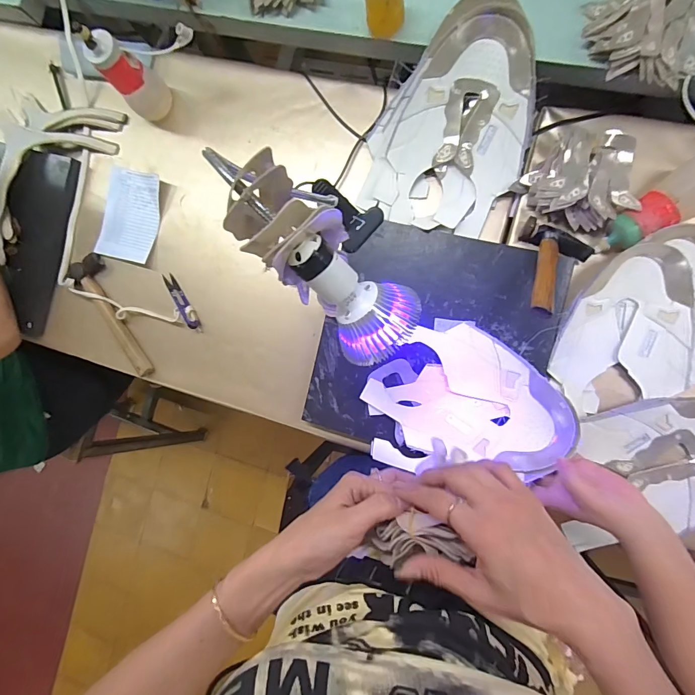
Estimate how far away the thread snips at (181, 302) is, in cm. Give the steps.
Edge pixels: (164, 275), (195, 329)
Physical size across the view: about 10.1 cm
Size in pixels = sqrt((195 - 164)^2 + (329 - 275)^2) = 62 px
Focal length: about 390 px
Depth = focal length * physical size / size in pixels = 390 * 10.1 / 62 = 63.5 cm
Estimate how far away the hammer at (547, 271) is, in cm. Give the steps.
Edge pixels: (575, 236), (530, 306)
Physical size across the view: about 10.2 cm
Size in pixels = sqrt((575 - 530)^2 + (306 - 236)^2) = 83 px
Depth = focal length * physical size / size in pixels = 390 * 10.2 / 83 = 47.9 cm
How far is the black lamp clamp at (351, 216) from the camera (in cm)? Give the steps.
Edge pixels: (318, 179), (356, 251)
Physical size across the view: about 11.6 cm
Size in pixels = sqrt((356 - 318)^2 + (251 - 179)^2) = 81 px
Depth = focal length * physical size / size in pixels = 390 * 11.6 / 81 = 55.9 cm
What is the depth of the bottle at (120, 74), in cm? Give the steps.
Edge pixels: (82, 25), (166, 117)
Physical size across the view: about 18.2 cm
Size in pixels = sqrt((166 - 82)^2 + (117 - 25)^2) = 125 px
Depth = focal length * physical size / size in pixels = 390 * 18.2 / 125 = 56.8 cm
